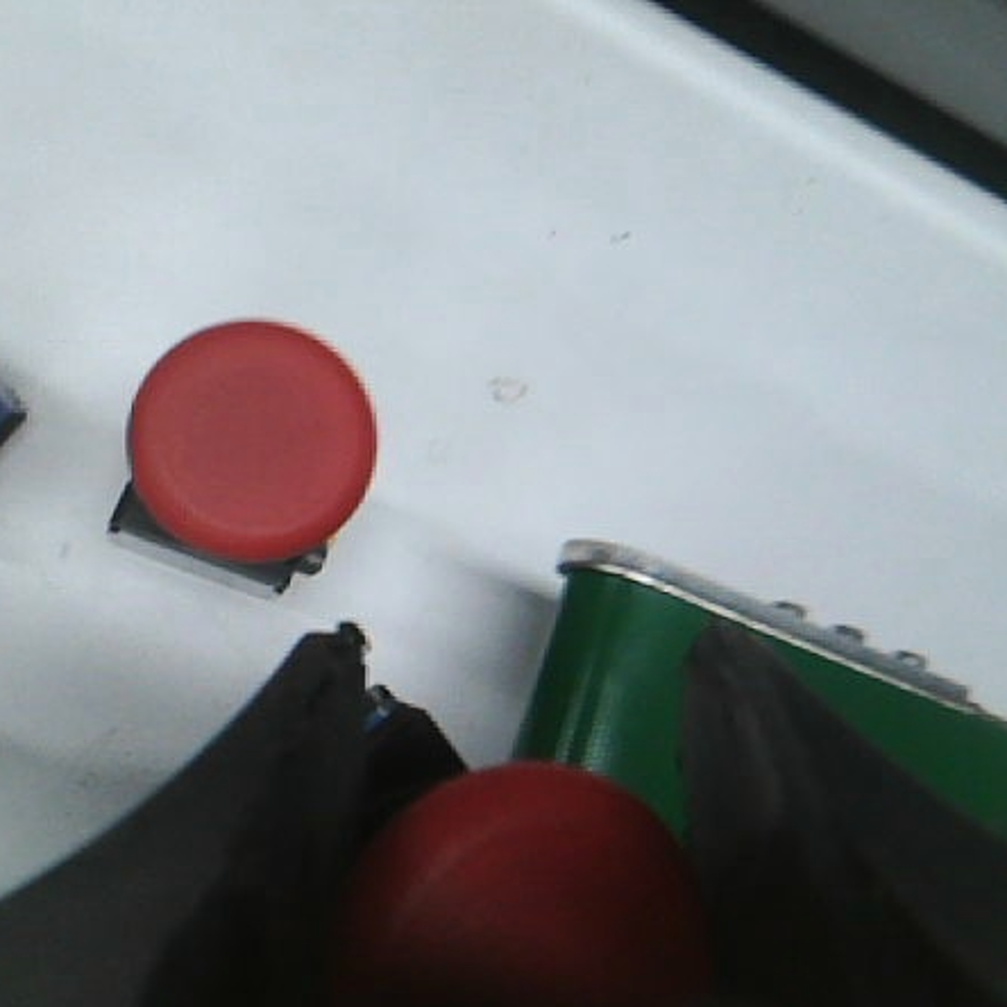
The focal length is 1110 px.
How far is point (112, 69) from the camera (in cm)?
25.6
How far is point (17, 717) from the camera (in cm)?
22.4
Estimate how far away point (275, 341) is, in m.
0.18
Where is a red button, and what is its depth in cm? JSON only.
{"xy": [255, 434], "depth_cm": 17.6}
